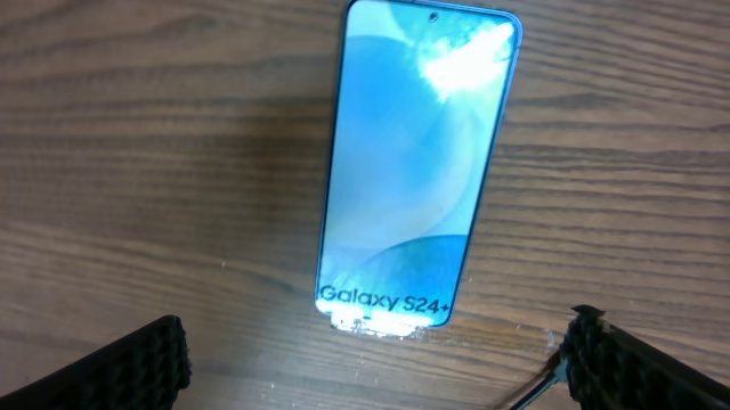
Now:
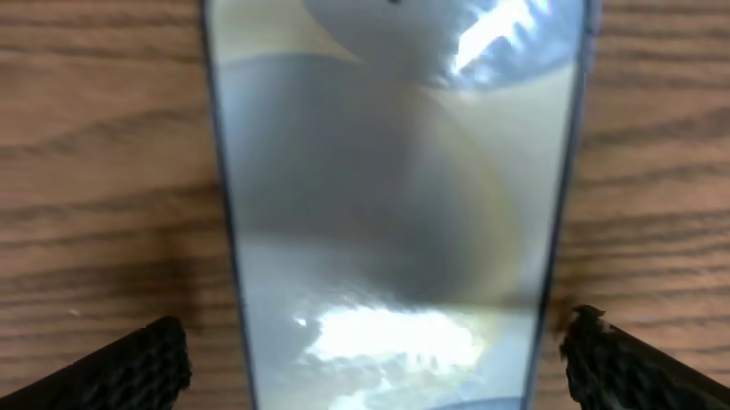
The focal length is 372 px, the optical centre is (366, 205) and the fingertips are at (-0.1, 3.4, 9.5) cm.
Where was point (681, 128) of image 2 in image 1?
[559, 101]
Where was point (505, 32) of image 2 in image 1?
[479, 43]
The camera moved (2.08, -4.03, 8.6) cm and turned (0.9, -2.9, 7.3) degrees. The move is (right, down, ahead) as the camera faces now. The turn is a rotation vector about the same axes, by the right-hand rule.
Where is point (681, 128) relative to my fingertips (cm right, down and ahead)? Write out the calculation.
Same point in image 1: (559, 101)
Lens distortion: small
With the camera's turn undone = (559, 101) rotated by (-0.9, 2.9, -7.3) degrees = (568, 79)
Shift in x = 568 - 681 = -113 px
Pixels from centre = 568 - 366 = 202 px
Depth = (focal length × move right - pixels from centre × move ahead) / shift = (372 × 2.08 - 202 × 8.6) / (-113) = (773.76 - 1737.2) / (-113) = -963.44 / (-113) = 8.5 cm
Right of the camera = (x - centre x) × depth / focal length = (681 - 366) × 8.5 / 372 = 7.2 cm
Down from the camera = (y - centre y) × depth / focal length = (128 - 205) × 8.5 / 372 = -1.8 cm
Offset = (right, down, depth) - fingertips = (7.2, -1.8, 8.5) - (-0.1, 3.4, 9.5) = (7.3, -5.2, -1.0) cm
Between the fingers? no
